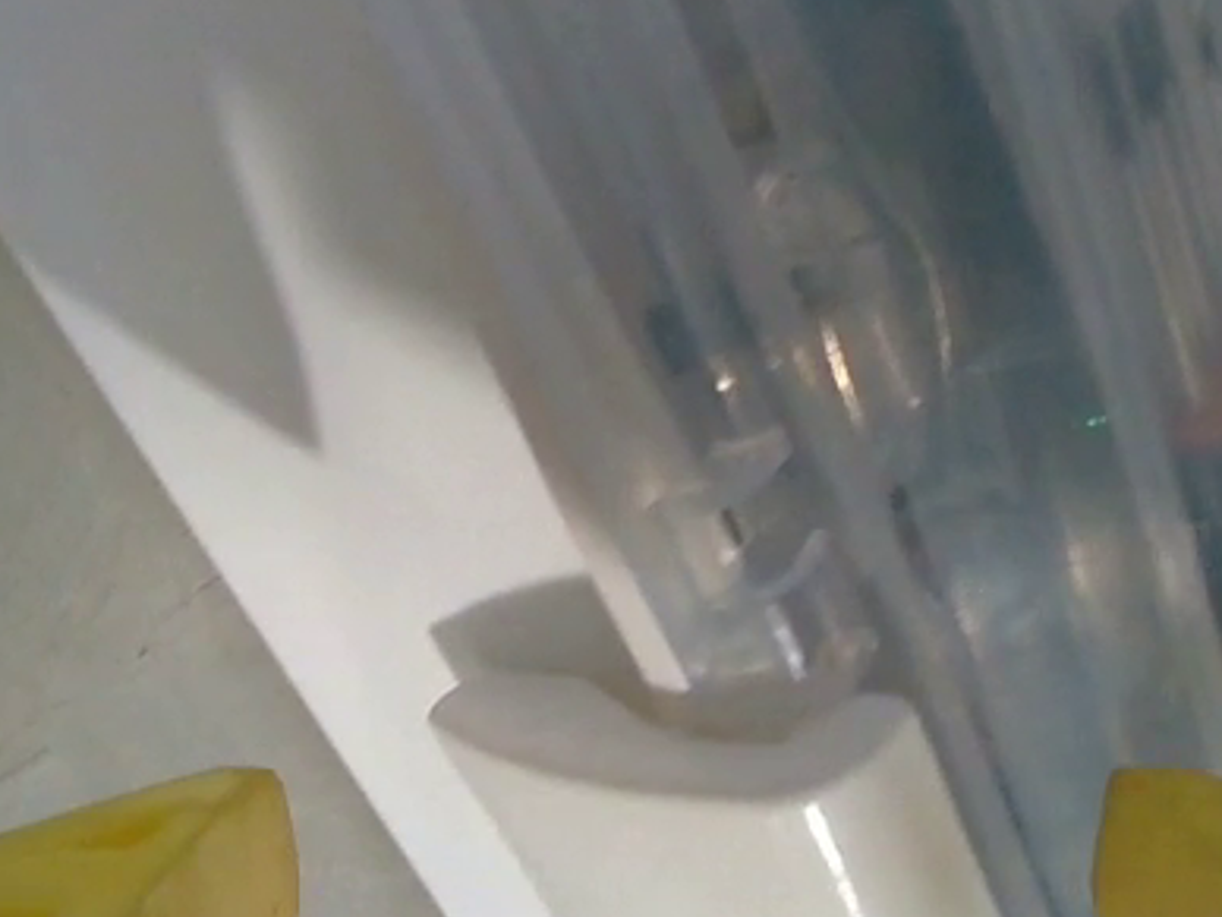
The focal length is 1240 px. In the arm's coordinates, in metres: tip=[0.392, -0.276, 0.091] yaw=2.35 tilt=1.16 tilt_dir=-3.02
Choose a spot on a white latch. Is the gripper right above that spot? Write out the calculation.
White latch: pixel (735, 871)
Where the gripper would land: (694, 838)
Offset right in the image ~ 0.001 m
Offset up in the image ~ -0.003 m
Image right, in the arm's axes = (cos(yaw), sin(yaw)) = (cos(2.35), sin(2.35)) = (-0.703, 0.711)
Image up, in the arm's axes = (-sin(yaw), cos(yaw)) = (-0.711, -0.703)
Move = offset right * image right + offset up * image up = 0.001 * (-0.703, 0.711) + (-0.003) * (-0.711, -0.703) = (0.001, 0.003) m
Goal = tip + move = (0.392, -0.276) + (0.001, 0.003) = (0.393, -0.273) m
Distance to move = sqrt(0.001**2 + 0.003**2) = 0.003 m
Lined up (within 0.02 m)? 0.003 < 0.02, so yes
